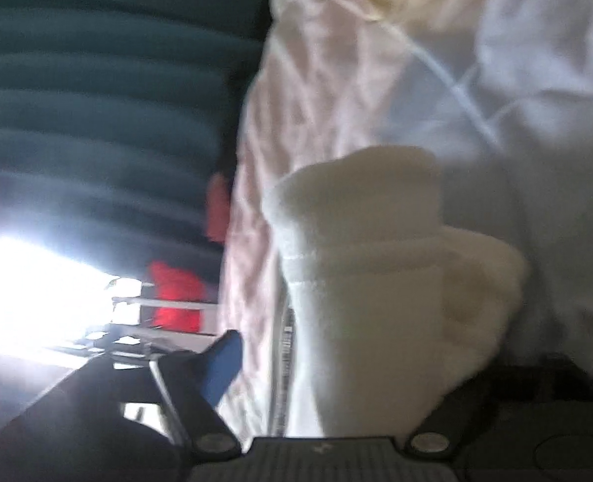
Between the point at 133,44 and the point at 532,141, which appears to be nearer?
the point at 532,141

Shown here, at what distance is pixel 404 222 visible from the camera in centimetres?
8.0

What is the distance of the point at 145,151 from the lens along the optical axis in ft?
4.66

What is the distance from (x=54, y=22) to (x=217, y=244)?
129.2 centimetres

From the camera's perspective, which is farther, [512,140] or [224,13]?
[224,13]

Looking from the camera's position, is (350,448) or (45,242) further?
(45,242)

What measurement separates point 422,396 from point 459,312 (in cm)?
2.6

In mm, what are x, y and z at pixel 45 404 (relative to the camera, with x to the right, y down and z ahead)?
(-55, 34, 60)

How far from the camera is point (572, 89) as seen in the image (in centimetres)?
8.6

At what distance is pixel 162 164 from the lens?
1450 mm

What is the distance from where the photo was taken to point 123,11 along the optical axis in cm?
121.6

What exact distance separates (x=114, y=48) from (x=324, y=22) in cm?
140.1

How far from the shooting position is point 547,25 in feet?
0.30

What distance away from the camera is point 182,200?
150.9 cm

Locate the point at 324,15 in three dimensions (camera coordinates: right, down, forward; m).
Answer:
(0.020, -0.200, 0.283)

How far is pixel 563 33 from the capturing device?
0.09 meters

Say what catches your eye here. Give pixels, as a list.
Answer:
- white sock (368, 250)

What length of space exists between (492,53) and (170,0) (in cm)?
159.7
